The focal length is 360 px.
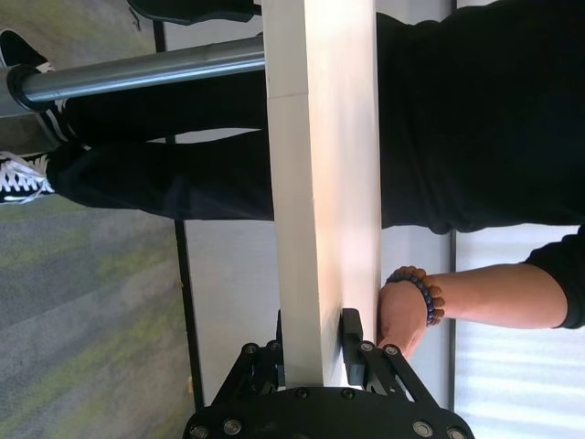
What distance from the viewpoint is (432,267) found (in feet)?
3.795

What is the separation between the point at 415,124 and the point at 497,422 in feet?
3.693

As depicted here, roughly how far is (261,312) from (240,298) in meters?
0.096

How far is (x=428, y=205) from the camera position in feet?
1.851

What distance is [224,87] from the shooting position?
673mm

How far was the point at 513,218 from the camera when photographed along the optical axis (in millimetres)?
539

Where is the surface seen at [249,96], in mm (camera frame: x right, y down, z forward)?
(-79, -231, 667)

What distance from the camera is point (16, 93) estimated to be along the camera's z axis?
1.182 feet

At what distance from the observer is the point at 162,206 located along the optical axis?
0.701m

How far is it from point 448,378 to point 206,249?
96.7 cm

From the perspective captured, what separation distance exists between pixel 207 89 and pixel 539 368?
123.7 cm

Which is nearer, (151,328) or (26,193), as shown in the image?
(26,193)

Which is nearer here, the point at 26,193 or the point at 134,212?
the point at 26,193

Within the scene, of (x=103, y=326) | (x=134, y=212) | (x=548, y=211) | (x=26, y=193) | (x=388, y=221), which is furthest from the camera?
(x=134, y=212)

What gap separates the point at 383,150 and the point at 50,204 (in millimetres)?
806

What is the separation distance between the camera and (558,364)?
1.087 meters

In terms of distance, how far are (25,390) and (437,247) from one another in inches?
45.50

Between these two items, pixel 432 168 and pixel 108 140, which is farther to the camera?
pixel 108 140

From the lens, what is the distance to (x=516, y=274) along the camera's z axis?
462 mm

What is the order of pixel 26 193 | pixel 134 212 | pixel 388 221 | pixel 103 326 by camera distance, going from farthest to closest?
pixel 134 212 > pixel 103 326 > pixel 26 193 > pixel 388 221

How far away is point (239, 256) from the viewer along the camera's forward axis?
1.346 m

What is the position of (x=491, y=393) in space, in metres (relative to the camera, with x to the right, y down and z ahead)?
(0.642, 0.556, 1.152)

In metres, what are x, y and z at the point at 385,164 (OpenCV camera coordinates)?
(0.141, -0.087, 0.549)
